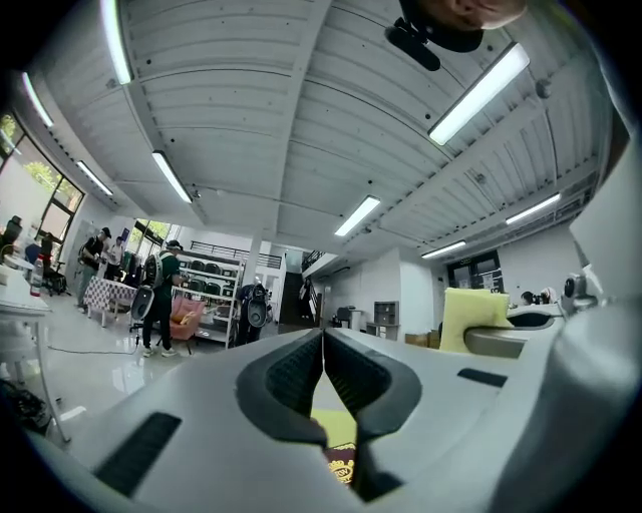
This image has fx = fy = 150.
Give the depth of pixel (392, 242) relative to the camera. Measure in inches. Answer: 148.6 inches
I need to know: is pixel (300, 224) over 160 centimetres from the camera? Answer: yes
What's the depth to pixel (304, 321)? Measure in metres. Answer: 5.117 metres
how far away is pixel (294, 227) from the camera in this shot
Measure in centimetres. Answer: 363.0 centimetres
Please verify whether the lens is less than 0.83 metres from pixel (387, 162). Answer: no
